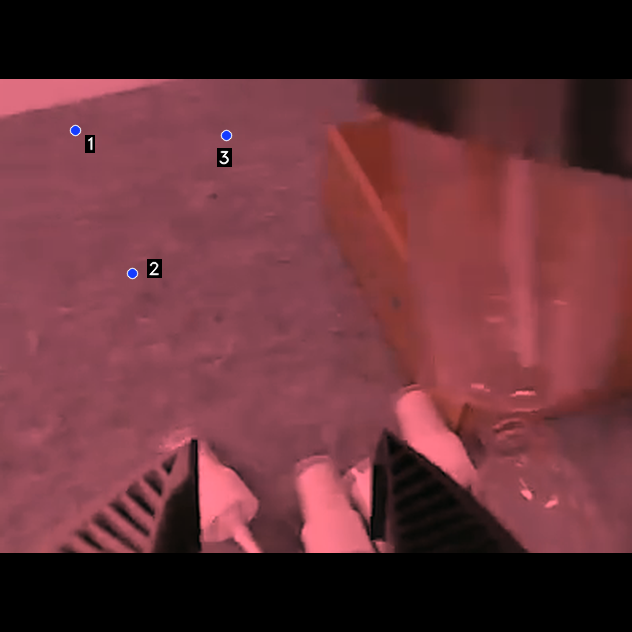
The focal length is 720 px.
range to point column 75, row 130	447 mm.
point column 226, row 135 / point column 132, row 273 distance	138 mm.
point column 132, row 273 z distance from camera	361 mm.
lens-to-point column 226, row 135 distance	457 mm.
